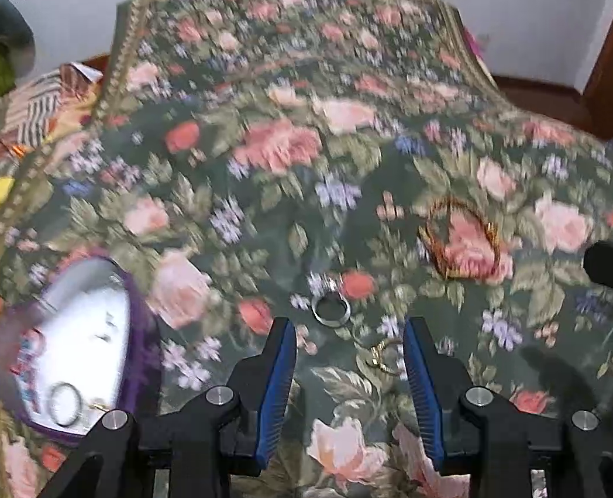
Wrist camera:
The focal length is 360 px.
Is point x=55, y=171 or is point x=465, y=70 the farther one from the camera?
Point x=465, y=70
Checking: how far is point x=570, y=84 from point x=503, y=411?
254.9 cm
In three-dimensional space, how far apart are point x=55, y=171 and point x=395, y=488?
32.3 cm
